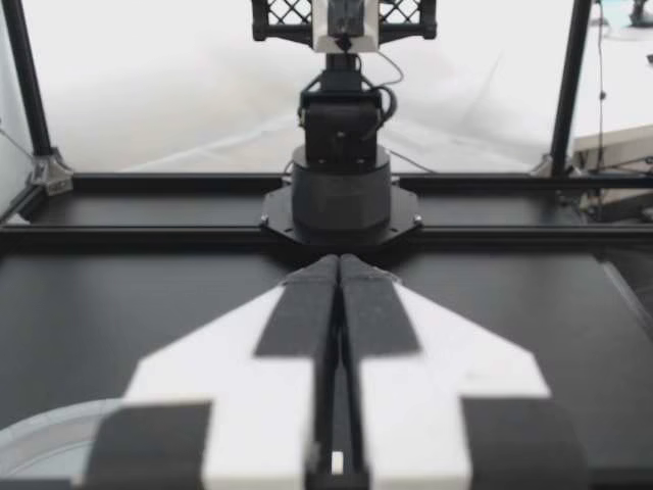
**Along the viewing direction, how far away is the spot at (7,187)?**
About 872 mm.

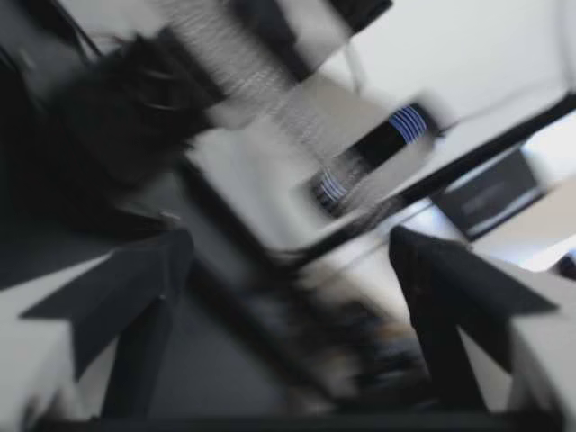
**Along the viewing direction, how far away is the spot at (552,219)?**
About 1367 mm.

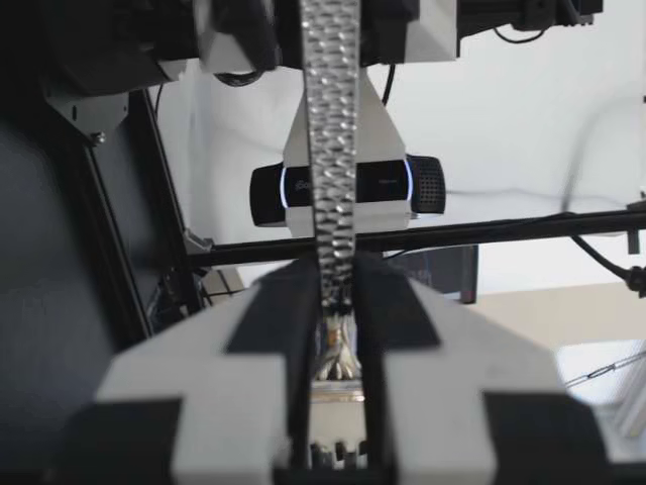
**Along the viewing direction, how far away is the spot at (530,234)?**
About 775 mm.

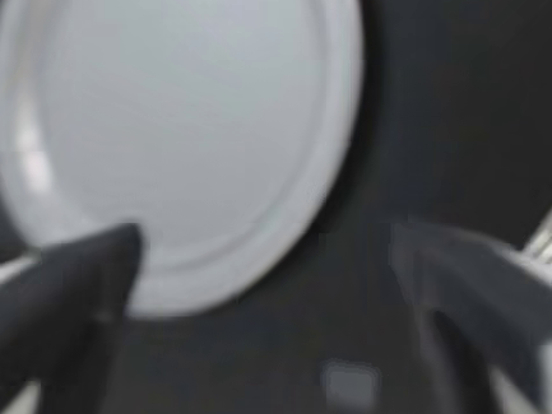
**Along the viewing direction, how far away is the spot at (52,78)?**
About 520 mm.

